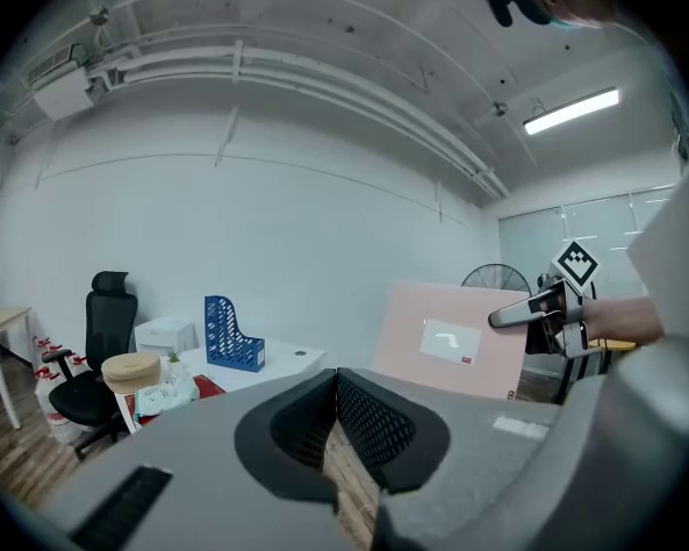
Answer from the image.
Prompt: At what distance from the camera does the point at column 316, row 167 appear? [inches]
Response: 56.8

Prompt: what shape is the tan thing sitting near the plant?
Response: it's round, like a short, wide drum.

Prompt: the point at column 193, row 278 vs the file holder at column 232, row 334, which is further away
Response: point at column 193, row 278

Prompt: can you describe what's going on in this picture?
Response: it's a fisheye view of a white-walled office with pipes along the ceiling and a wooden floor. a dark gripper is at the bottom, and on the right someone's arm with a device attached is by a big pale pink panel. there's also a desk with a few things on it on the left.

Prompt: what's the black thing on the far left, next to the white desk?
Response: that's an office chair with a headrest and armrests.

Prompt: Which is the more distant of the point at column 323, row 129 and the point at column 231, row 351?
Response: point at column 323, row 129

